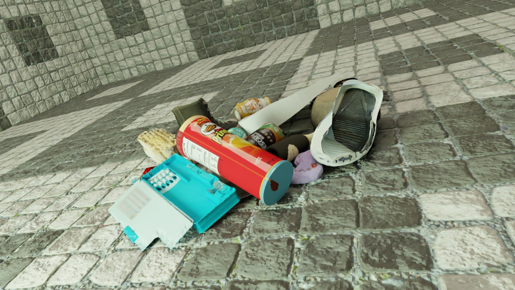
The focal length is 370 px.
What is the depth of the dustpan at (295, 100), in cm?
95.1
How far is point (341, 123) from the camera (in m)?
0.703
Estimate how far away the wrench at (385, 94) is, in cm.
100.2
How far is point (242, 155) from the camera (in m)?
0.620
